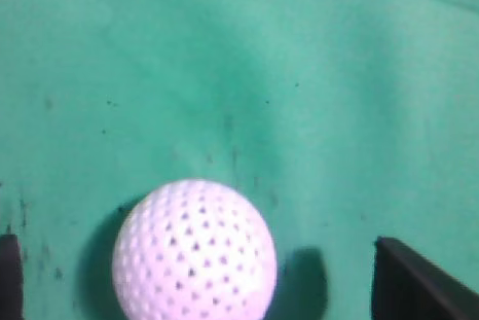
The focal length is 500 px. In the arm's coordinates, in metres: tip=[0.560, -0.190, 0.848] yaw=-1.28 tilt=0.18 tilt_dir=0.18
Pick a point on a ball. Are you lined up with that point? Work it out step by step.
Ball: at (194, 265)
Spot straight below the gripper: (193, 231)
Offset right in the image: about 0.000 m
Offset up in the image: about -0.004 m
Image right, in the arm's axes = (cos(yaw), sin(yaw)) = (cos(-1.28), sin(-1.28)) = (0.287, -0.958)
Image up, in the arm's axes = (-sin(yaw), cos(yaw)) = (0.958, 0.287)
Move = offset right * image right + offset up * image up = 0.000 * (0.287, -0.958) + (-0.004) * (0.958, 0.287) = (-0.004, -0.001) m
Target = tip + move = (0.560, -0.190) + (-0.004, -0.001) = (0.556, -0.191) m
Distance to move = sqrt((-0.004)^2 + (-0.001)^2) = 0.004 m
Lined up (within 0.02 m)? 0.004 < 0.02, so yes
